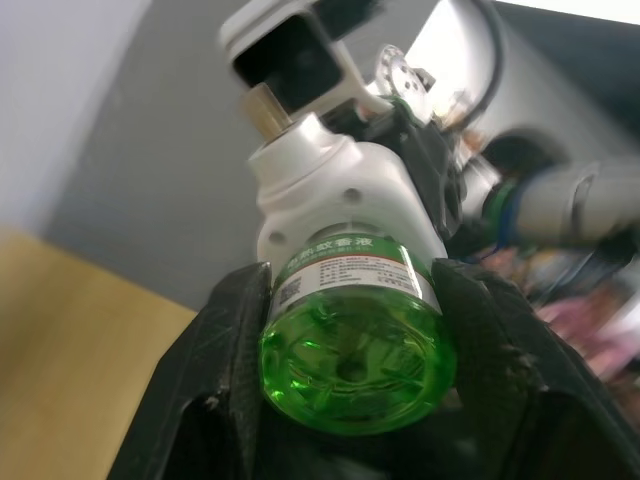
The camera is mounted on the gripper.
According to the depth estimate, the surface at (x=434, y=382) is 3.4 in from the camera.
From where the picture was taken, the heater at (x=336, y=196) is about 4.3 in away.
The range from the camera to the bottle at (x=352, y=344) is 3.3 in.
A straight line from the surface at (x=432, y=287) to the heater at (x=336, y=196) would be 1.4 in long.
